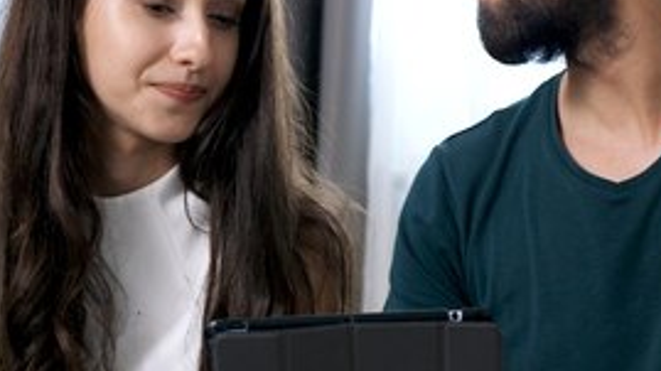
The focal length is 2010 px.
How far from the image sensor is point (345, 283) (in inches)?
67.0

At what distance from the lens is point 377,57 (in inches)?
112

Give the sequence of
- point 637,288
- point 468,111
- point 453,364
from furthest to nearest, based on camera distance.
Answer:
point 468,111 → point 637,288 → point 453,364

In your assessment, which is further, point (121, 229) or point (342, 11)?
point (342, 11)

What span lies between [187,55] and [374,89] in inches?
50.7

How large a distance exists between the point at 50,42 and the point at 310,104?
1255mm

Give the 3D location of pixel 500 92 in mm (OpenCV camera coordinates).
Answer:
(230, -127, 2753)

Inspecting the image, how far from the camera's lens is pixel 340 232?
1.71 metres

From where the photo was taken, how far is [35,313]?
1.58m

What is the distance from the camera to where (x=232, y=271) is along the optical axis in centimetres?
160

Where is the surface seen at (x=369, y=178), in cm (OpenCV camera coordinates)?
(5, -1, 283)

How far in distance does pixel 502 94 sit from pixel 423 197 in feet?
3.85

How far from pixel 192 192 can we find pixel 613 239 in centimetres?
38

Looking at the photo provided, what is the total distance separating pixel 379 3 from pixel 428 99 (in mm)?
157

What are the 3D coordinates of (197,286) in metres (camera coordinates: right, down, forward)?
(-0.11, 0.08, 1.64)

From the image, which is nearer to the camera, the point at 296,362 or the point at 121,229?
the point at 296,362

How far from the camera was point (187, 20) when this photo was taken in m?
1.58

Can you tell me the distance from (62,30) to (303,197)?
0.25m

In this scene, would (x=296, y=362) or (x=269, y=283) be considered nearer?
(x=296, y=362)

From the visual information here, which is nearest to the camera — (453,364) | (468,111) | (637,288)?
(453,364)

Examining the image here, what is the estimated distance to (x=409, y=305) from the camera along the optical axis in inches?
62.8

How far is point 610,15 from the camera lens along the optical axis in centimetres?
150

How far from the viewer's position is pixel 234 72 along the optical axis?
165 centimetres
